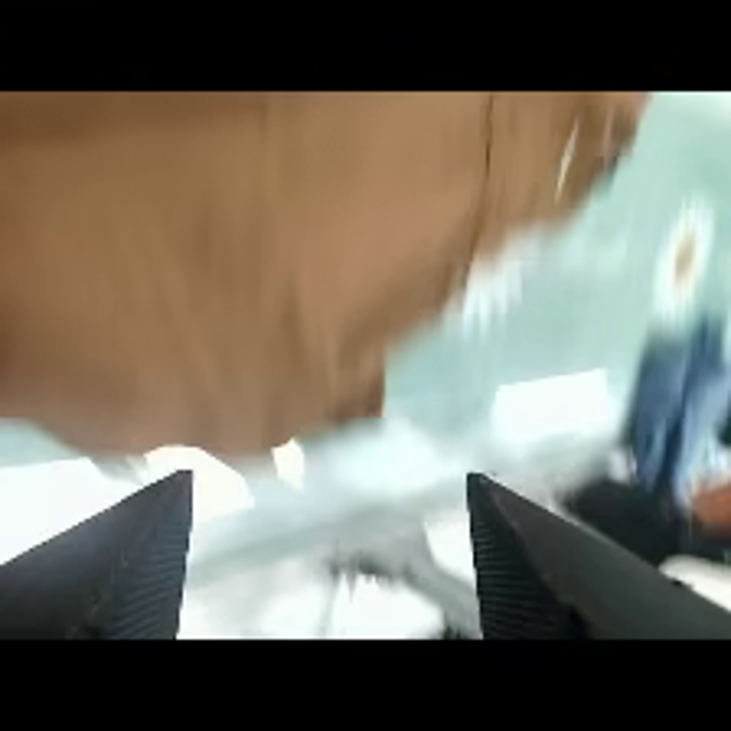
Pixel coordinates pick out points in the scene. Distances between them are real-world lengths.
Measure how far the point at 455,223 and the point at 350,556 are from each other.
About 203 millimetres.
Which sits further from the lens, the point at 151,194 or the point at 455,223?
The point at 455,223.
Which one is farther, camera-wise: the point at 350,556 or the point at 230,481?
The point at 350,556.
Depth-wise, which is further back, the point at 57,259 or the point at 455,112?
The point at 455,112.
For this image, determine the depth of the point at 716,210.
About 727 millimetres.
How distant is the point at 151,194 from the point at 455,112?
About 190 millimetres.
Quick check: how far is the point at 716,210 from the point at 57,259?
About 644 millimetres.
